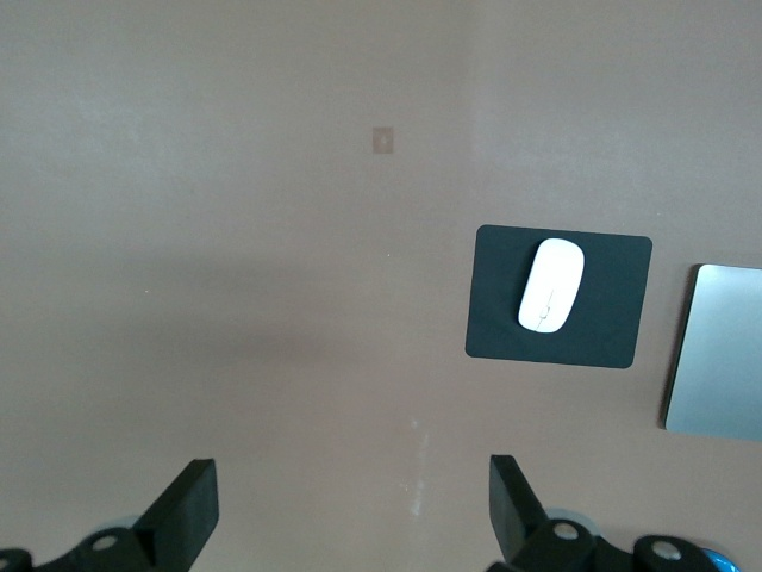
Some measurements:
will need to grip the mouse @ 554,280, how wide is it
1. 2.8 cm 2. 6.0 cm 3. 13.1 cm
2
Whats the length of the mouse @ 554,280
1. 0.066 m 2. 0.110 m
2
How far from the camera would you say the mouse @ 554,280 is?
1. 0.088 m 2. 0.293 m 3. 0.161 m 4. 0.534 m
4
